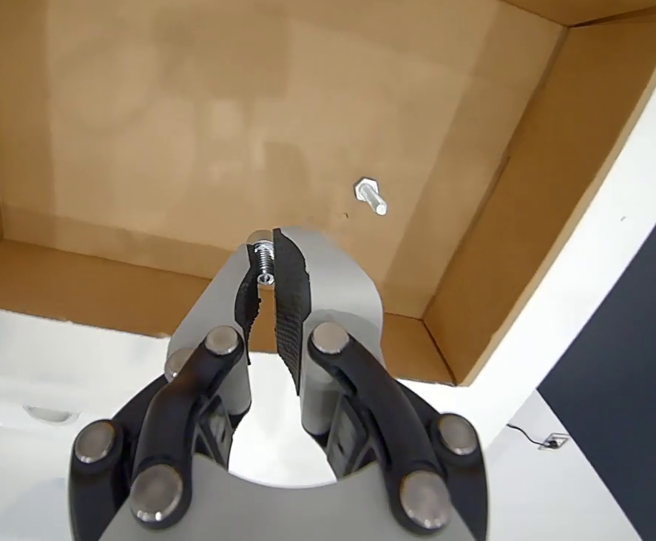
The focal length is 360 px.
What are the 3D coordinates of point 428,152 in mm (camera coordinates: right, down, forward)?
(57, -70, 214)

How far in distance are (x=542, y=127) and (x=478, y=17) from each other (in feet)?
0.222

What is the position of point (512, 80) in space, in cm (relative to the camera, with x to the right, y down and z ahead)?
(10.2, -10.6, 19.8)

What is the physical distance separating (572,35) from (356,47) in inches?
4.53

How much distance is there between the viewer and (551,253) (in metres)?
0.181

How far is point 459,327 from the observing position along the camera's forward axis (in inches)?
9.20

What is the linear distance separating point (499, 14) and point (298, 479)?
43.5cm

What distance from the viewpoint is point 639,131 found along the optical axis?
22.3cm

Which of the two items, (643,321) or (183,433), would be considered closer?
(183,433)

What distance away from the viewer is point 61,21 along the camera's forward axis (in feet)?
0.515

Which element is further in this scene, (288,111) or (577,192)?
(288,111)

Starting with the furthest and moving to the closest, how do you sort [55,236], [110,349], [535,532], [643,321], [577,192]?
[535,532] → [643,321] → [55,236] → [110,349] → [577,192]

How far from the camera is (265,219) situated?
225 millimetres

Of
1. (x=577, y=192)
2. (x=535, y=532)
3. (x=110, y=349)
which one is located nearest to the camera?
(x=577, y=192)

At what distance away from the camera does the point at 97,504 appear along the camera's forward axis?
0.058 m

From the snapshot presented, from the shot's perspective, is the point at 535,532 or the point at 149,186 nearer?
the point at 149,186

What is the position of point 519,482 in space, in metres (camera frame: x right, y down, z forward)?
(0.971, 1.091, 1.893)

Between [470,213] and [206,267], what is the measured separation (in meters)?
0.180

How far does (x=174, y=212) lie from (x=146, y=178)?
2.6cm

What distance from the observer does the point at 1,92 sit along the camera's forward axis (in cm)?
16.9

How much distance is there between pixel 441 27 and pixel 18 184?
0.261 metres

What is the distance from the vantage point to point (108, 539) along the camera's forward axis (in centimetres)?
5.1

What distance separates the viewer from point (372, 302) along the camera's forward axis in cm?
10.2
